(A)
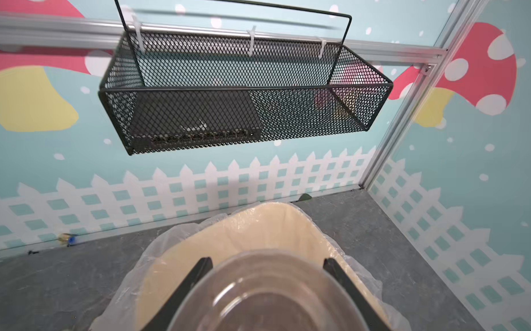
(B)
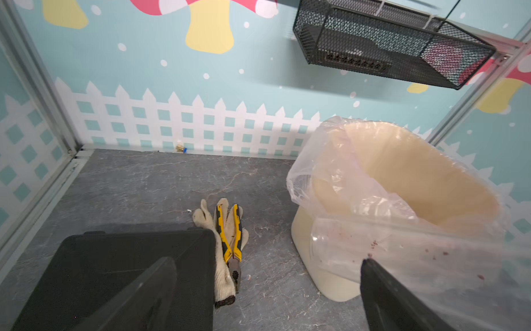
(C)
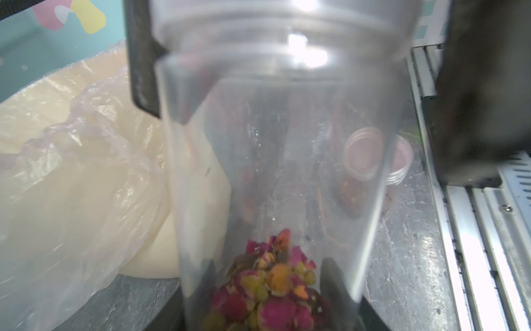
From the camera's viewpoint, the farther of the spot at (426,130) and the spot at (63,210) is the spot at (426,130).
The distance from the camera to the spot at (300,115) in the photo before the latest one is 61 centimetres.
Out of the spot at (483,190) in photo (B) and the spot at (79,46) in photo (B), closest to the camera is the spot at (483,190) in photo (B).
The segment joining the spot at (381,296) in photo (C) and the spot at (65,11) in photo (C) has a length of 82 centimetres.
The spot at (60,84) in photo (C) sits 27 centimetres from the camera.
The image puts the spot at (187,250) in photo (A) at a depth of 21 centimetres.
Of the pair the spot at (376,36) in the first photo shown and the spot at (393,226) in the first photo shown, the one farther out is the spot at (393,226) in the first photo shown.
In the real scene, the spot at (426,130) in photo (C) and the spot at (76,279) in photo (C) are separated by 51 centimetres, point to point.
